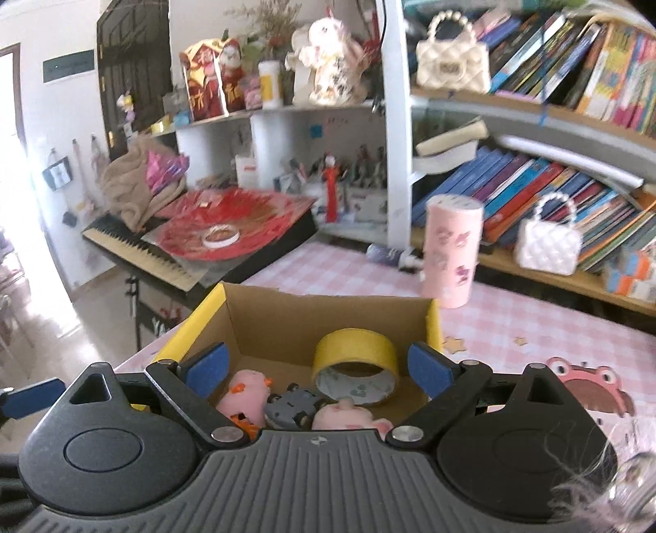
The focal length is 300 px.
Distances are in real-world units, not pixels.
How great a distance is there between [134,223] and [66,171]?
1.673m

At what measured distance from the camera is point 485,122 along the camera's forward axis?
47.8 centimetres

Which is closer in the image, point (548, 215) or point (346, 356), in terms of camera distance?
point (346, 356)

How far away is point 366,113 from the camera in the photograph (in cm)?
78.1

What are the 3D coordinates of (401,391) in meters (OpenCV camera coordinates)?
(0.098, 0.138, 0.326)

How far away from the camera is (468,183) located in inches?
20.65

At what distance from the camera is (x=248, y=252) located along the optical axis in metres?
0.568

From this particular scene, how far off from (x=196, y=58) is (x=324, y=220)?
22.78 inches

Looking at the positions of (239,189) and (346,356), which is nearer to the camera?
(346,356)

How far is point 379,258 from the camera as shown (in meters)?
0.578

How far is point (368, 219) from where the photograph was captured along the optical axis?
0.752 metres

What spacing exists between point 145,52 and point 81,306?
187.4 cm

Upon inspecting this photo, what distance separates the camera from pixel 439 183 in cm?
56.3

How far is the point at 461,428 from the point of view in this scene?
54 millimetres

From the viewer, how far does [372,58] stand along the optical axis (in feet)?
1.655

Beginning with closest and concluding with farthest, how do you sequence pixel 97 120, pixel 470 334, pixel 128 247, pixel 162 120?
pixel 470 334, pixel 128 247, pixel 162 120, pixel 97 120

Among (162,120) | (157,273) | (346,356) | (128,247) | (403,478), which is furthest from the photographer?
(162,120)

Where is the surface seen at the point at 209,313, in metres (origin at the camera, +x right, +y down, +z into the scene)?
(-0.115, 0.044, 0.316)

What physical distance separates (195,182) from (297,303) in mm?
899

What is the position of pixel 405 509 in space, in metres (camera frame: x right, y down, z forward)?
(0.014, 0.037, 0.036)

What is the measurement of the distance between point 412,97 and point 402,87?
0.130 feet

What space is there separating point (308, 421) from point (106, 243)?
2.965 ft

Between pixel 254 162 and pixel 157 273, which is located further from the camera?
pixel 254 162
